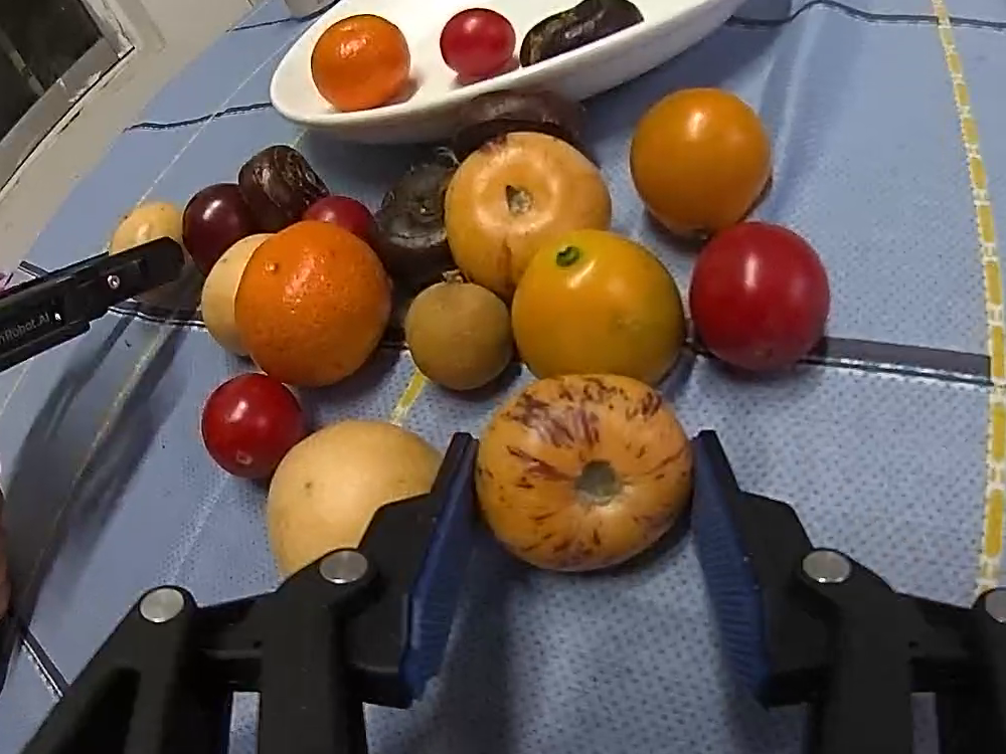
Question: If the two objects switched spots, which would shift right in the camera's view, the red tomato at (762, 296) or the yellow tomato at (594, 301)?
Answer: the yellow tomato

Question: To slide the pale round fruit at (342, 473) toward the centre of the photo, which side of it should you push on, right or left?
Answer: left

Question: Ranking the objects by how close they appear to the image's bottom edge, closest first, does the yellow tomato at (594, 301) rank above the pale round fruit at (342, 473)?
Answer: no

Question: Would a robot be mistaken if it reported that the pale round fruit at (342, 473) appears left of the red tomato at (762, 296) in the camera image?
Answer: no

